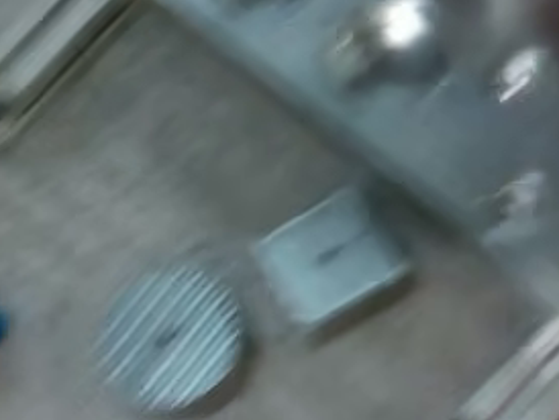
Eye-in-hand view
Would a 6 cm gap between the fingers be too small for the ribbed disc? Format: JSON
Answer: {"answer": false}
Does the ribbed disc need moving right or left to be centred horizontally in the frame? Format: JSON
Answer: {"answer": "right"}
